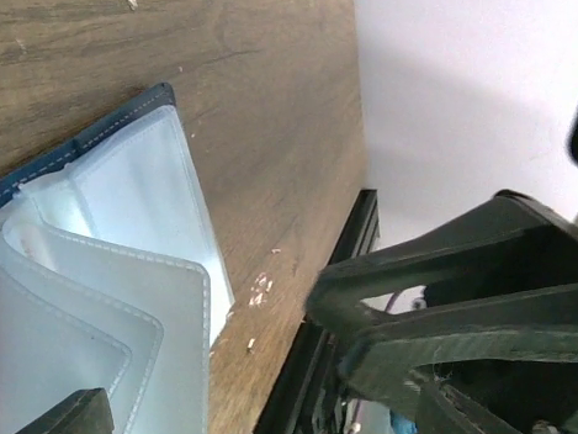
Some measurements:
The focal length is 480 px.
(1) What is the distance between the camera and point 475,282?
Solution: About 15.2 cm.
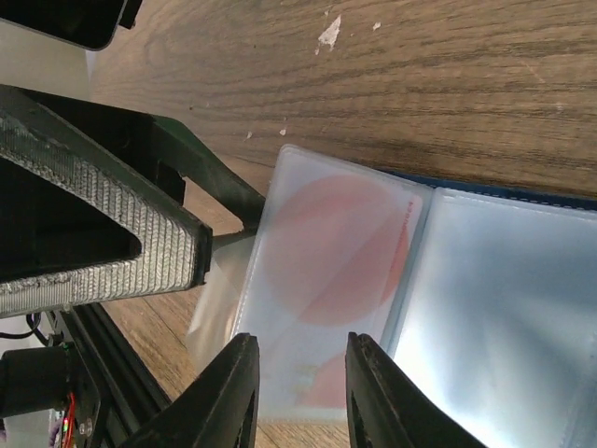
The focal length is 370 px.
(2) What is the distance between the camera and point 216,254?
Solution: About 13.2 cm.
